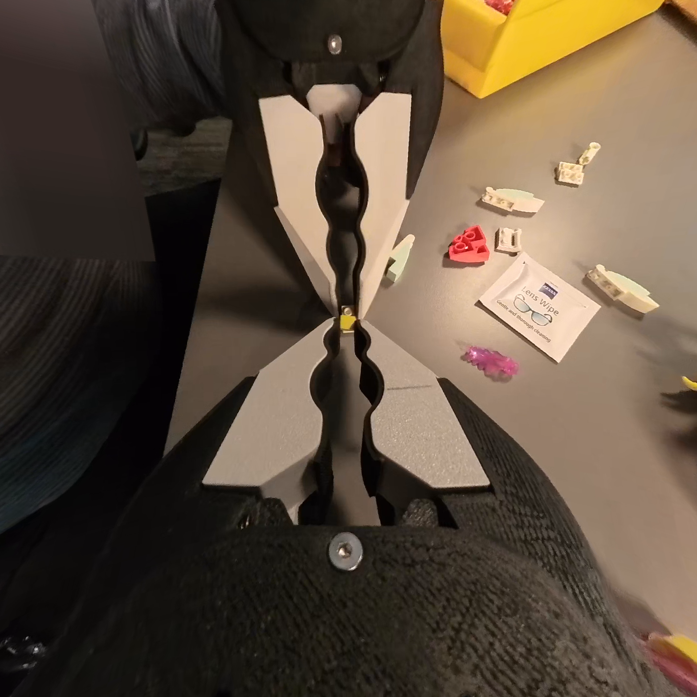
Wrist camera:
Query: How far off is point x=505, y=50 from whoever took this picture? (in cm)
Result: About 21.0 centimeters.
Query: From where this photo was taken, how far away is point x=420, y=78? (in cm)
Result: The depth is 12.3 centimeters.
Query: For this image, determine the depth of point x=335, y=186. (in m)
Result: 0.206 meters.
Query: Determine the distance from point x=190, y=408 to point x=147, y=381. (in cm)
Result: roughly 12.1 centimeters
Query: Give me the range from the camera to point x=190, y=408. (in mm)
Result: 148 millimeters, roughly.
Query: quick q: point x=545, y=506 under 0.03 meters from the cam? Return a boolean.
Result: False
